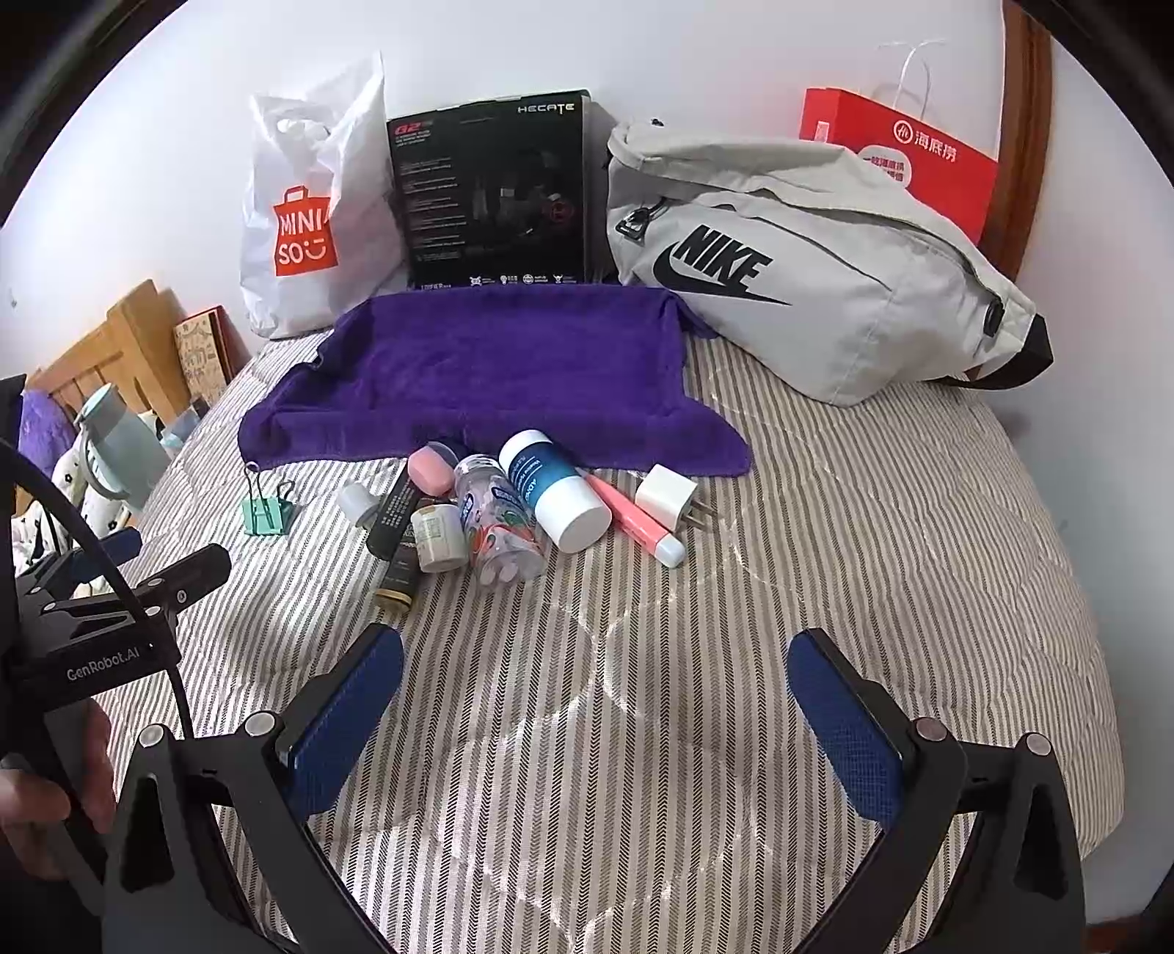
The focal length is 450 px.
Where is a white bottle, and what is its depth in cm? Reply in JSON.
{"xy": [572, 514], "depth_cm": 23.5}
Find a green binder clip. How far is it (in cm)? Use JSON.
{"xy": [266, 514], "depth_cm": 26.2}
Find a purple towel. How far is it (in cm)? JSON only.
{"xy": [585, 365], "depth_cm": 36.9}
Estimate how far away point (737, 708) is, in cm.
19.5
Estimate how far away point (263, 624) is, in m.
0.22
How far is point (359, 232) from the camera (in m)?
0.38
